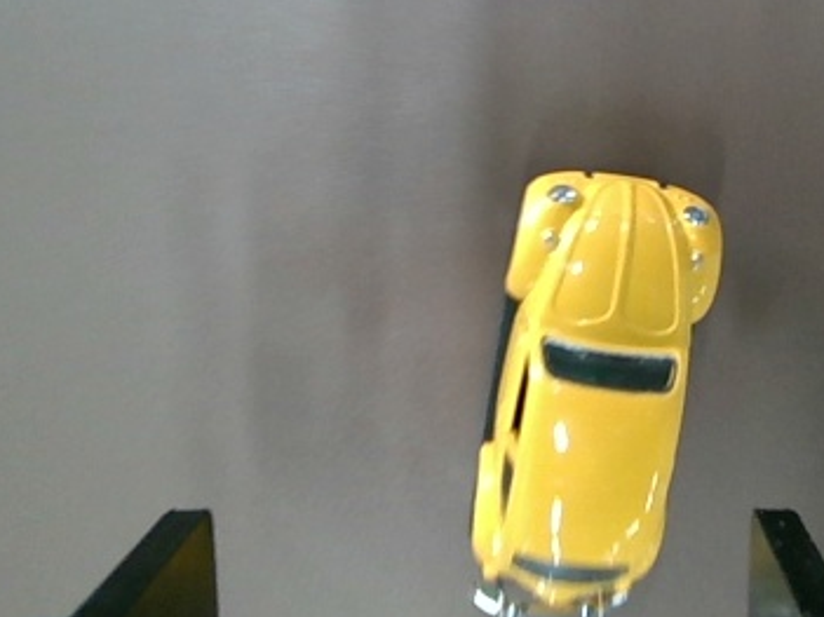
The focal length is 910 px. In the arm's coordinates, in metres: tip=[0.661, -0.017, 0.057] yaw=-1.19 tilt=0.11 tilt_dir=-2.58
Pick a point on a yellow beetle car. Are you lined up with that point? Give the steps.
Yellow beetle car: pixel (616, 259)
Going straight down, the gripper lands at: (493, 416)
Offset right in the picture ≈ 0.027 m
Offset up in the picture ≈ 0.039 m
Picture right, in the arm's axes = (cos(yaw), sin(yaw)) = (cos(-1.19), sin(-1.19)) = (0.372, -0.928)
Picture up, in the arm's axes = (-sin(yaw), cos(yaw)) = (0.928, 0.372)
Move = offset right × picture right + offset up × picture up = 0.027 × (0.372, -0.928) + 0.039 × (0.928, 0.372) = (0.046, -0.011) m
Target = tip + move = (0.661, -0.017) + (0.046, -0.011) = (0.707, -0.028) m
Distance to move = √(0.046² + (-0.011)²) = 0.047 m
Lined up (within 0.02 m)? 0.047 ≥ 0.02, so no
